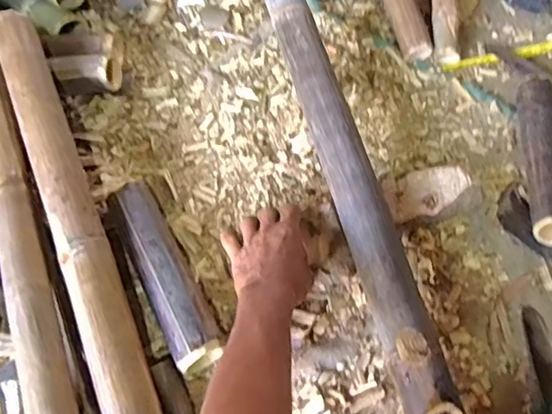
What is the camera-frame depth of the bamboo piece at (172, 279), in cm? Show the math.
Edges: (125, 184), (208, 367)
Actual span parallel to the image plane: about 24.6 cm
Span in the image = sqrt((208 - 125)^2 + (367 - 184)^2) = 201 px
Focal length: about 540 px
Distance = focal length * actual span / span in the image = 540 * 24.6 / 201 = 66.1 cm
